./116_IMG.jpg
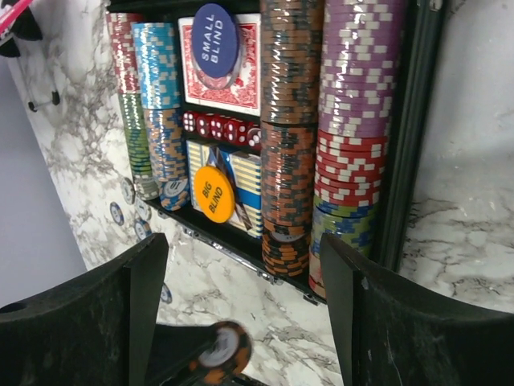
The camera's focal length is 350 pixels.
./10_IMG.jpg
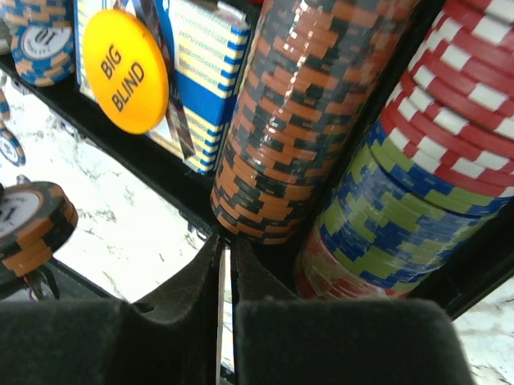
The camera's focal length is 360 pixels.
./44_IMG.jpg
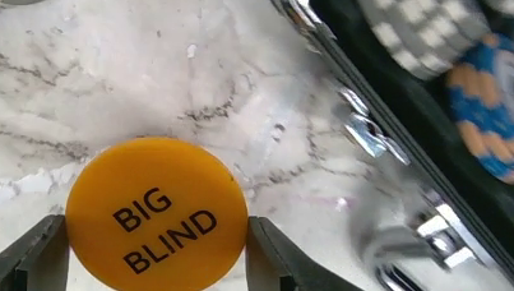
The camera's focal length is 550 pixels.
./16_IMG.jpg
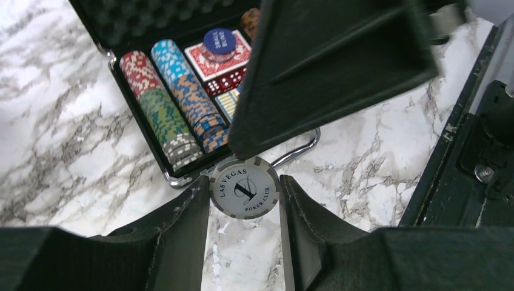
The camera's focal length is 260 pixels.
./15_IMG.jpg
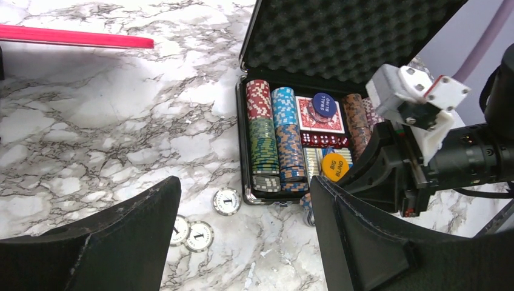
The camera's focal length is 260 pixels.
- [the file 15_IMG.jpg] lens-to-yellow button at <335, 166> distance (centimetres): 41.5
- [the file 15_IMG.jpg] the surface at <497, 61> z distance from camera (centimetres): 59.1
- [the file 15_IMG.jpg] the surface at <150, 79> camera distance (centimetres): 40.6
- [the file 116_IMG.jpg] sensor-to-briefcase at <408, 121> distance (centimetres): 16.6
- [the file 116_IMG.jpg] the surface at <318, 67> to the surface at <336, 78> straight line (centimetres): 2.7
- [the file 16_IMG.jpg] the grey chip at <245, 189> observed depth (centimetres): 14.5
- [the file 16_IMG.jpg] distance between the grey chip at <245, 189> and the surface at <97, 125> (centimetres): 30.1
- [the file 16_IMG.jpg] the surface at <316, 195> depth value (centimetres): 34.2
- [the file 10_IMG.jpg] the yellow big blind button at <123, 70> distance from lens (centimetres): 13.9
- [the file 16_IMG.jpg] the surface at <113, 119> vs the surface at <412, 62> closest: surface at <412, 62>
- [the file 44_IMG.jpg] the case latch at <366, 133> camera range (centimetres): 15.8
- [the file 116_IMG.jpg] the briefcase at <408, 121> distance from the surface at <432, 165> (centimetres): 4.6
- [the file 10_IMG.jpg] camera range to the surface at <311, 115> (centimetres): 9.8
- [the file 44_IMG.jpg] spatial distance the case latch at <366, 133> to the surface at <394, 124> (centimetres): 0.8
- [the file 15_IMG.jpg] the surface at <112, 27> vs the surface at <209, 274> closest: surface at <209, 274>
